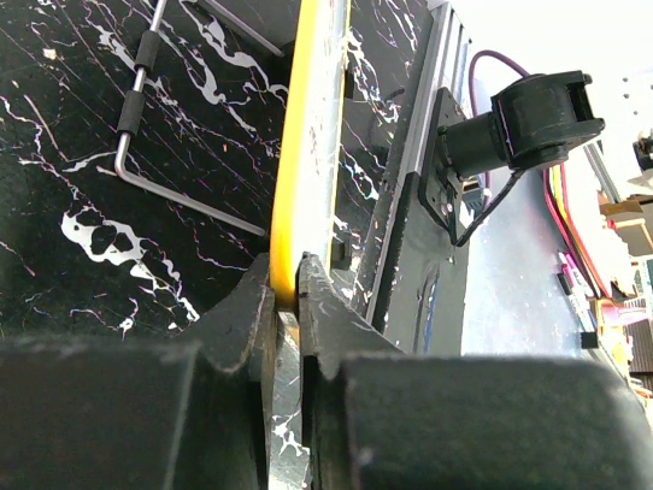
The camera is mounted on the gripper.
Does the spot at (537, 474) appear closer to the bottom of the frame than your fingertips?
Yes.
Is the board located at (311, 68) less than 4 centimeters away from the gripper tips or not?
No.
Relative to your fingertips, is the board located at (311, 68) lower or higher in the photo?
Higher.
